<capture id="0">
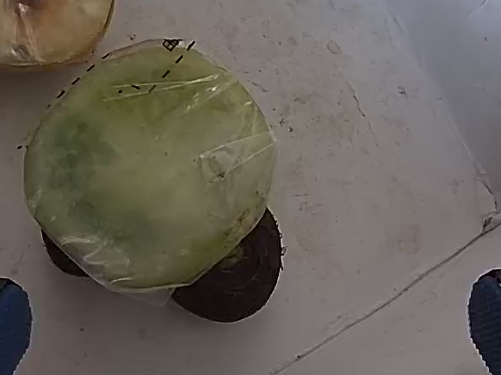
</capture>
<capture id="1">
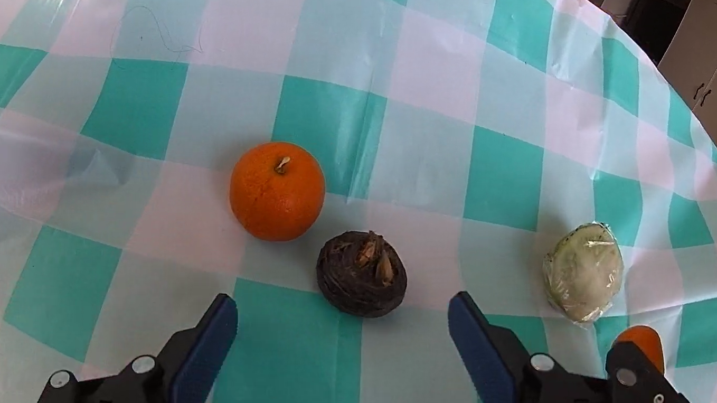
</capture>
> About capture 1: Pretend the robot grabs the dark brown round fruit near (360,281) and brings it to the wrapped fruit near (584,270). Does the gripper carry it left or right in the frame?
Right
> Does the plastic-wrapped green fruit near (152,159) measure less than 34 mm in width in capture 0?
No
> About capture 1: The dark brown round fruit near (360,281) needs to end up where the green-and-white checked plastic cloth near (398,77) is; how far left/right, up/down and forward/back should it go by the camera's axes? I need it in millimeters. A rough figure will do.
Right: 23 mm / up: 102 mm / forward: 38 mm
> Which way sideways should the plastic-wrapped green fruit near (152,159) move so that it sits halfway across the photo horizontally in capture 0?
Right
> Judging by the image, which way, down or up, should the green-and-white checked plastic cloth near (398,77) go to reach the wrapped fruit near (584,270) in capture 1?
Down
